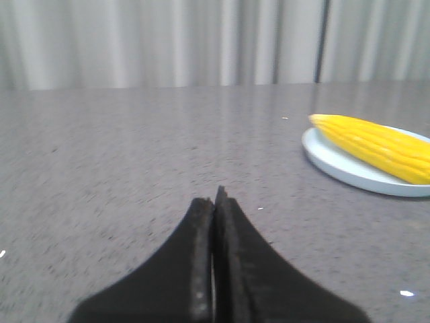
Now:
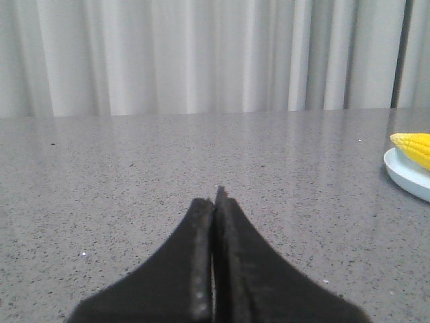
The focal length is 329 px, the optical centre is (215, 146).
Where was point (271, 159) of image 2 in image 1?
[202, 140]
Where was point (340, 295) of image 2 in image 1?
hidden
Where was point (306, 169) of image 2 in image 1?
[235, 150]
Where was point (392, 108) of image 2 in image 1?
[316, 83]
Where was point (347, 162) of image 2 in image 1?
[273, 141]
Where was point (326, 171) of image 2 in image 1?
[253, 151]
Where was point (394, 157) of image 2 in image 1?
[313, 136]
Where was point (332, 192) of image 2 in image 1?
[258, 173]
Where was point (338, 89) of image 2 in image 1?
[268, 64]
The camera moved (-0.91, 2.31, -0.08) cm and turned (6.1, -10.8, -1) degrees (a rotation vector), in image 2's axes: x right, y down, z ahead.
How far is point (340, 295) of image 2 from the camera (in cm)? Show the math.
In image 1: hidden, so can't triangulate
Estimated depth ≈ 22.8 cm
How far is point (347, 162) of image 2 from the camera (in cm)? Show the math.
In image 1: (273, 141)
Lens distortion: small
Without the rotation = (273, 141) rotated by (-6.1, 10.8, 1) degrees = (340, 179)
Shift in y = 179 - 162 = 17 px
Pixels from centre = 179 - 146 = 33 px
Depth = (focal length * move down - pixels from centre * move ahead) / shift = (329 * 2.31 - 33 * (-0.08)) / 17 = (759.99 - (-2.64)) / 17 = 762.63 / 17 = 44.9 cm
